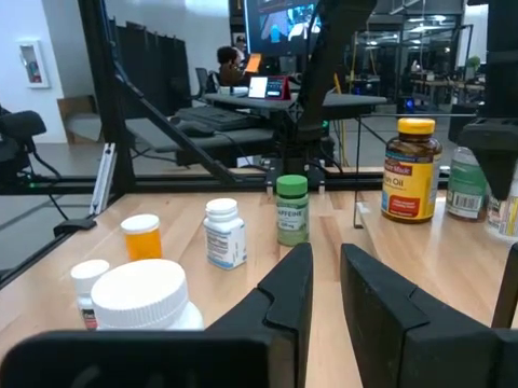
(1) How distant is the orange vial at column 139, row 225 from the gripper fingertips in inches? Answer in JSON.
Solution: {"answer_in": 15.0}
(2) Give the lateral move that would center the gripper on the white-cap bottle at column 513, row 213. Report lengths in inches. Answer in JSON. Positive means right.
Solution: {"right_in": 9.5}
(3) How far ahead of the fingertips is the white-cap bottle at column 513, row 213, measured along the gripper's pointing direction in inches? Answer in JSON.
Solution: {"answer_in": 10.8}
